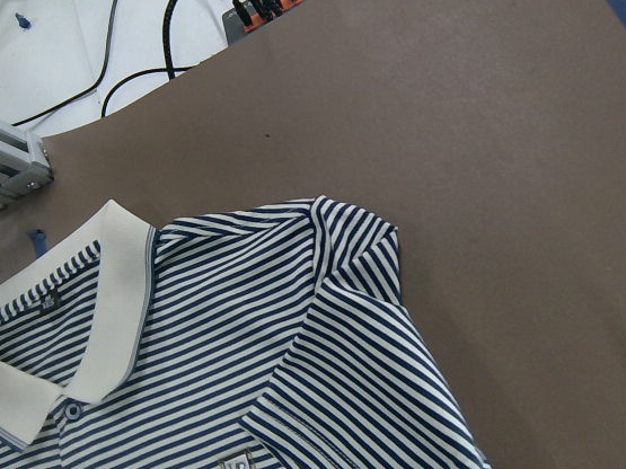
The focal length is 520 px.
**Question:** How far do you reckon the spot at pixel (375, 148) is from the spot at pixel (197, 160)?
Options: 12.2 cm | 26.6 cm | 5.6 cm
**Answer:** 12.2 cm

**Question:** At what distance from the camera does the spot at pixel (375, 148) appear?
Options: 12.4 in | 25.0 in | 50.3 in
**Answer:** 12.4 in

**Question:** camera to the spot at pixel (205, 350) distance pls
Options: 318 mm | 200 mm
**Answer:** 318 mm

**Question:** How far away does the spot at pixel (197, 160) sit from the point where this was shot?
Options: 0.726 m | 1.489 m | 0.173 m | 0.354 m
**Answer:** 0.354 m

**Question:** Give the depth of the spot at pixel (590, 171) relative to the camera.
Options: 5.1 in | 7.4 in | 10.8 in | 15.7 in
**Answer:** 10.8 in

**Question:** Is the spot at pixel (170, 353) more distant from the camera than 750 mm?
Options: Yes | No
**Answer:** No

